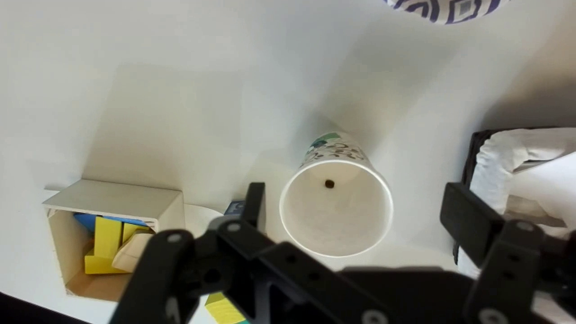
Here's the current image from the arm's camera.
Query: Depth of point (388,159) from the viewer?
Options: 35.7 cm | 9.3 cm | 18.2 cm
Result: 35.7 cm
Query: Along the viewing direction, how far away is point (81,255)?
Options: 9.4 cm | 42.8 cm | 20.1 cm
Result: 42.8 cm
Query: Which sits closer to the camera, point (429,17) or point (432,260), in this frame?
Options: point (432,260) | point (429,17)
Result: point (429,17)
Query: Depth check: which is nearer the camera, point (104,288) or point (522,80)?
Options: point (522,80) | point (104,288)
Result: point (522,80)
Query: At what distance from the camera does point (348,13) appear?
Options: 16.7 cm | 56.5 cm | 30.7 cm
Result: 30.7 cm
